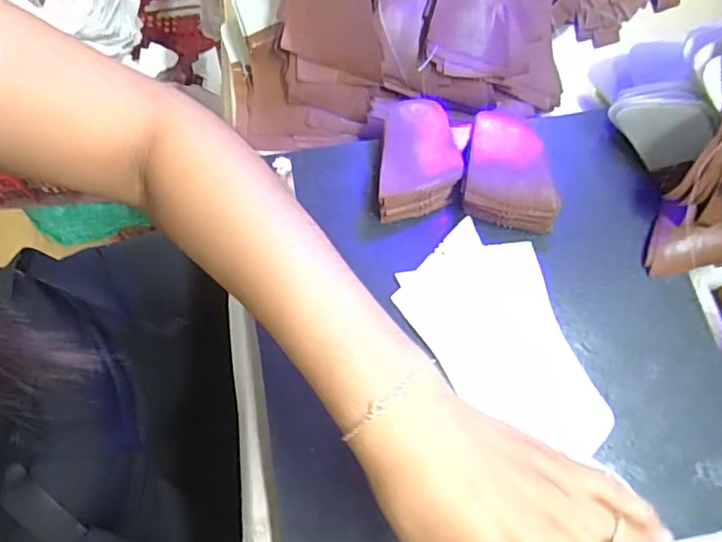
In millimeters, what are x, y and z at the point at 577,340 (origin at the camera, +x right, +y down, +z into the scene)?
(147, 48, 369)

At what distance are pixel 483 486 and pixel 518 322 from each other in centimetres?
18.1

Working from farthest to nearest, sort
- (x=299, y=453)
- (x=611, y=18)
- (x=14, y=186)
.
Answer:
(x=14, y=186)
(x=611, y=18)
(x=299, y=453)

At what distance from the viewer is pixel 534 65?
1.385 ft

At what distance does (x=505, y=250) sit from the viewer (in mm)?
385

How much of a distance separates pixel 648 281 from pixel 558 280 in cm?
6.3

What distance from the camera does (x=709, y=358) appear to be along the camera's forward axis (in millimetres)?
367

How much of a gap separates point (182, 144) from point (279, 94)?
191mm

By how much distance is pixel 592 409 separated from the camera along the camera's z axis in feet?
1.148

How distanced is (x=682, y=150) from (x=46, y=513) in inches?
20.11

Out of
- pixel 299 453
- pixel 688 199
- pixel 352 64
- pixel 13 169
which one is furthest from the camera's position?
pixel 352 64

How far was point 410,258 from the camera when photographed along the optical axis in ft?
1.238

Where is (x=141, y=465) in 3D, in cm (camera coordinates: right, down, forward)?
(-19.7, 17.4, 45.5)

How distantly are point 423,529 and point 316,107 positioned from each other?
1.076ft

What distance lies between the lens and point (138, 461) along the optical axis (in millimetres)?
447

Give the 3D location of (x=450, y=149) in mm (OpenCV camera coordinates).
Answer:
(65, -89, 394)

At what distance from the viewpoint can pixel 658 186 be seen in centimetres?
41.2

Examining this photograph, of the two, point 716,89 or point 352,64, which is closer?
point 716,89

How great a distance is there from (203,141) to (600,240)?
28.4 cm

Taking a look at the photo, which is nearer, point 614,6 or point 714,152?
point 714,152

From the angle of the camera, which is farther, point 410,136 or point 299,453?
point 410,136

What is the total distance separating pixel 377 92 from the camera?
42.4cm

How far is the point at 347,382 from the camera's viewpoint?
8.86 inches
